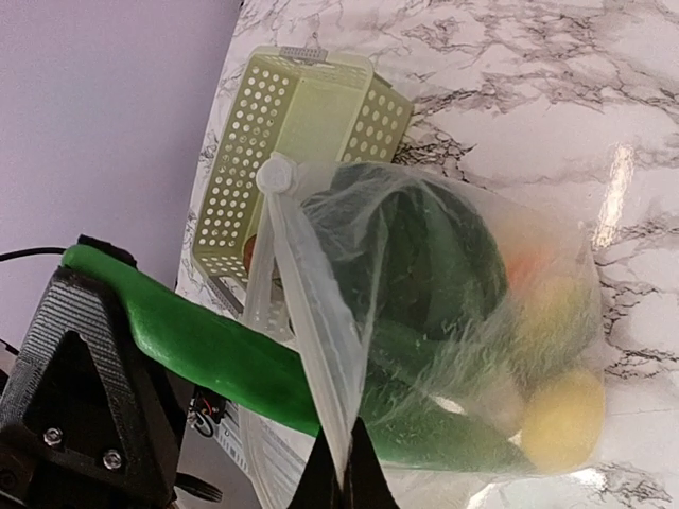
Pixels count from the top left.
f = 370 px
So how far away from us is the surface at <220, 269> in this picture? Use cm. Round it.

Roughly 46 cm.

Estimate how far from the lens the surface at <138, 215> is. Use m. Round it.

Roughly 0.67 m.

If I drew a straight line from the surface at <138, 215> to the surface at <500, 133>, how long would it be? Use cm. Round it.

Roughly 66 cm.

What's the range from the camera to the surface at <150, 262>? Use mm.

Roughly 721 mm.

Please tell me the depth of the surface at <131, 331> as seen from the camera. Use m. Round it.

Roughly 0.08 m.

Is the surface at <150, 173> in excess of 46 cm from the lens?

Yep.

